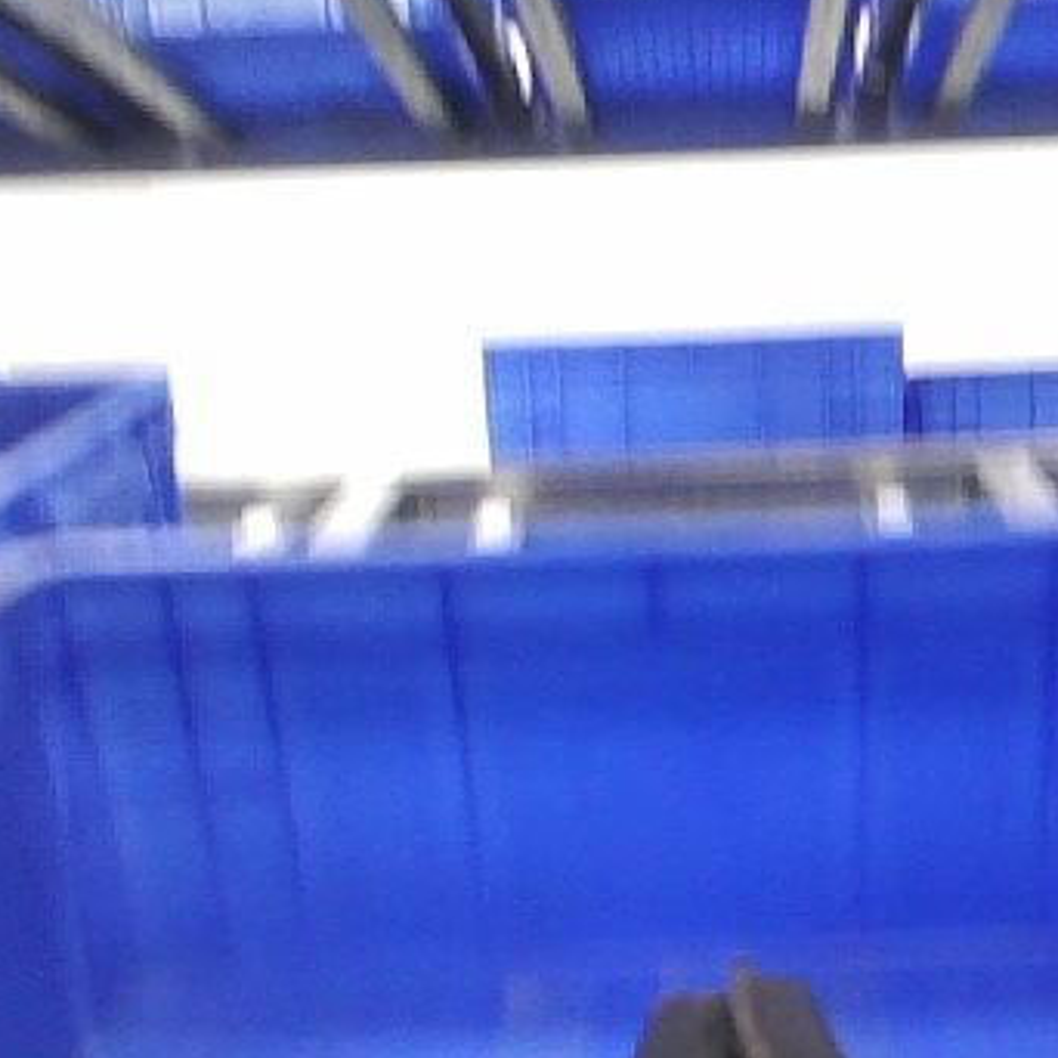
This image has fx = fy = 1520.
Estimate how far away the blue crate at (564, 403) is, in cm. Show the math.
Real size ≈ 42.7 cm
Opposite edges: (487, 405), (901, 392)
Apparent size = √((901 − 487)² + (405 − 392)²) = 414 px
Depth = focal length × real size / apparent size = 1520 × 42.7 / 414 = 156.8 cm
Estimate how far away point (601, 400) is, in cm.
157.5
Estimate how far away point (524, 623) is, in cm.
51.2
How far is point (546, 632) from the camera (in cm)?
51.3
